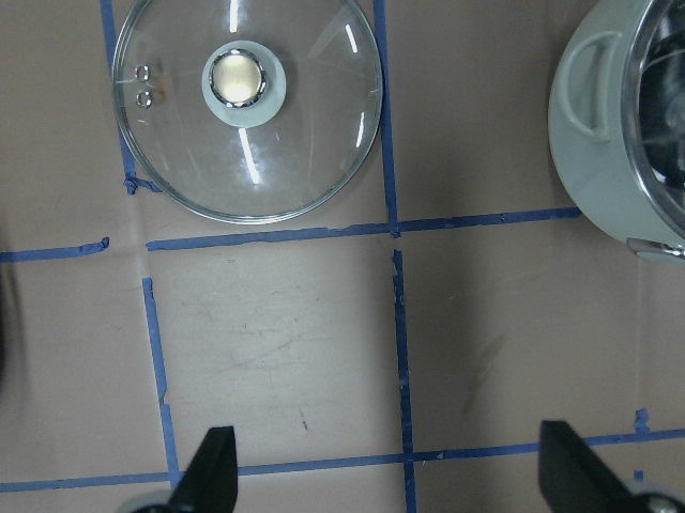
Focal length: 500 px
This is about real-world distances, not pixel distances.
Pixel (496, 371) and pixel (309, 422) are 0.193 meters apart.
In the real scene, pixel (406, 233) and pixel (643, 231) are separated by 0.193 meters, point to point.
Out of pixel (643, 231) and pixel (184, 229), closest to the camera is pixel (643, 231).
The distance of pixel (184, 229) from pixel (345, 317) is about 0.173 meters.
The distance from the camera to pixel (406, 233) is 0.468 meters.
